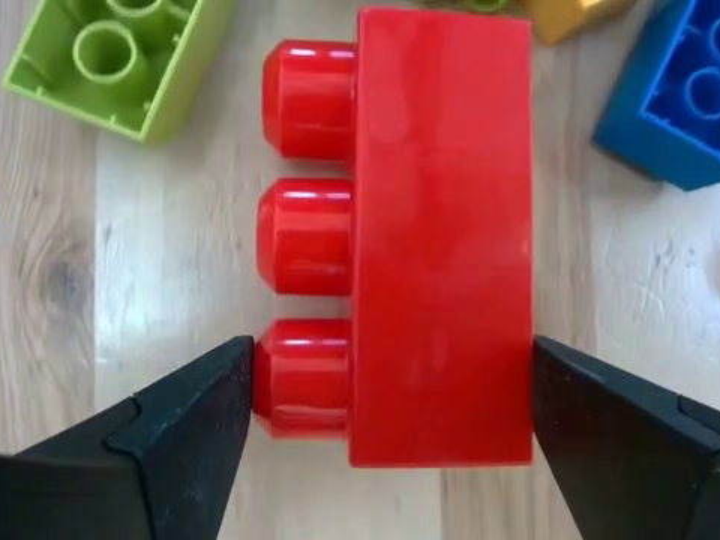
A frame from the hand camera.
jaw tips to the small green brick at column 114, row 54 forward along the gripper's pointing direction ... 0.9 inches
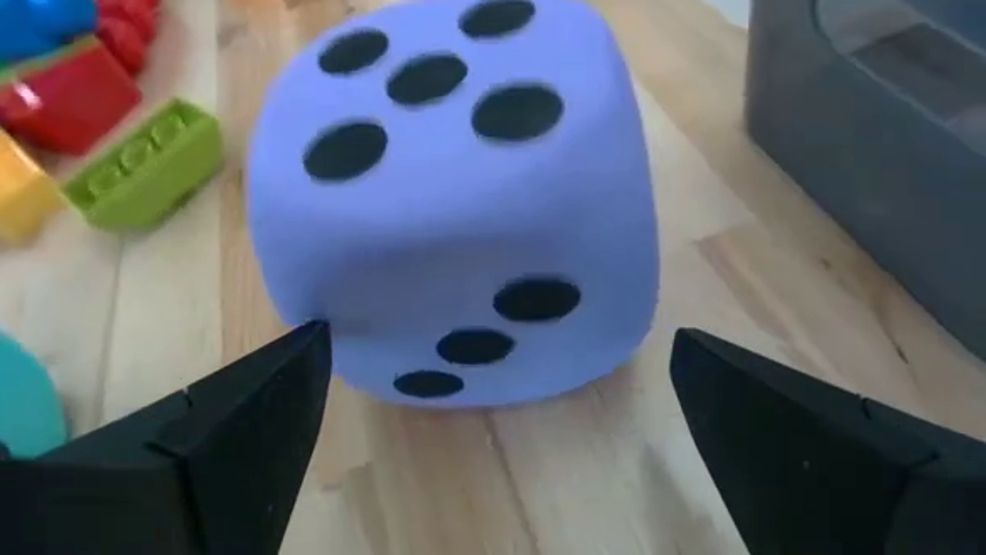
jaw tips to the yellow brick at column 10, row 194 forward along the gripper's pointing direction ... 5.3 inches
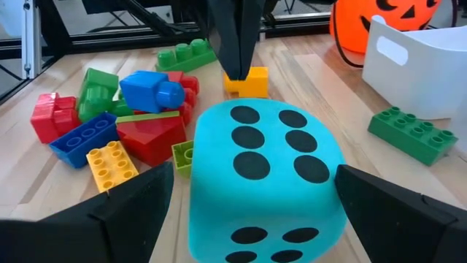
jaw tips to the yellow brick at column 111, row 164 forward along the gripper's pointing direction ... 3.5 inches
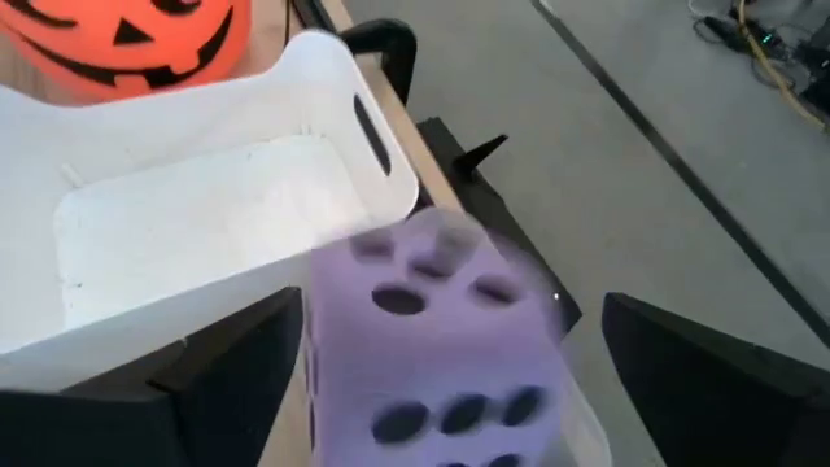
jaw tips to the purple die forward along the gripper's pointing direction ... 1.0 inches
